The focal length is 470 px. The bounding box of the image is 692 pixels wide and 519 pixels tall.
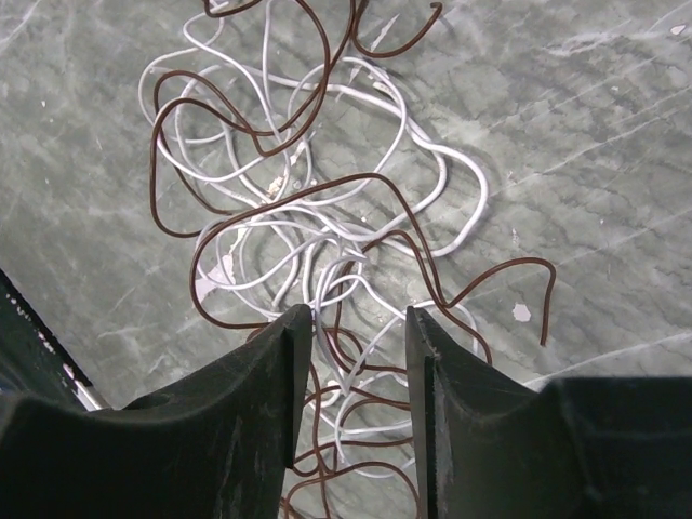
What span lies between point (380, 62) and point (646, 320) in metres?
0.142

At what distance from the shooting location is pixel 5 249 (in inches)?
12.56

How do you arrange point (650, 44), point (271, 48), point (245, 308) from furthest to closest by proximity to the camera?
point (245, 308)
point (271, 48)
point (650, 44)

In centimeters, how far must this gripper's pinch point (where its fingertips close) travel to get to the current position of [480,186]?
6.9

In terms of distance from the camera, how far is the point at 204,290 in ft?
0.819

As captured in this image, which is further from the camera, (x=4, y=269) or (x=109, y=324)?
(x=4, y=269)

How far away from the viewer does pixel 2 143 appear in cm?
30.2

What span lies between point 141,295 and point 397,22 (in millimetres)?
198

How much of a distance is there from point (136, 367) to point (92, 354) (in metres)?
0.037

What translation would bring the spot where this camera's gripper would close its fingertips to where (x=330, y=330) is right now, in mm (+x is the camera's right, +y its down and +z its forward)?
(-11, 15, 71)

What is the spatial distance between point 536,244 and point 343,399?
11.5 cm

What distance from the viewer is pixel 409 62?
0.185 meters

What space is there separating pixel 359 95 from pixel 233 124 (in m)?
0.067

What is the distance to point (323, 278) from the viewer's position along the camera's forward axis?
0.216 m

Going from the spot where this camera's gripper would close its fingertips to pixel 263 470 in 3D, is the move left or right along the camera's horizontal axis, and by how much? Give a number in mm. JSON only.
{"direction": "left", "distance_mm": 20}

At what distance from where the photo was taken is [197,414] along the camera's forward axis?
67mm

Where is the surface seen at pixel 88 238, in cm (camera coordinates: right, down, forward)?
(-15.0, -1.2, 28.3)

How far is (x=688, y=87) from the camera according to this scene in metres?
0.146

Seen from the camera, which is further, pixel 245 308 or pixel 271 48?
pixel 245 308

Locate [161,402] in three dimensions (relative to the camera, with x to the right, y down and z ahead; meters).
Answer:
(-0.030, 0.023, 0.078)

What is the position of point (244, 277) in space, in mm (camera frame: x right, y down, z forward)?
(-50, 9, 237)

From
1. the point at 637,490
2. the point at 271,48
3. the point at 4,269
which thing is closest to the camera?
the point at 637,490

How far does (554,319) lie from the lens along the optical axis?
0.578 feet

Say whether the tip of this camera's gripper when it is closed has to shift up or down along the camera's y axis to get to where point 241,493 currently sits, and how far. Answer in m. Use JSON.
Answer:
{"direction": "down", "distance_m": 0.020}

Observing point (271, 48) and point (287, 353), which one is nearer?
point (287, 353)

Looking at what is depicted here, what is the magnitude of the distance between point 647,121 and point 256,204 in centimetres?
16.3

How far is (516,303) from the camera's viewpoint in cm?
18.2
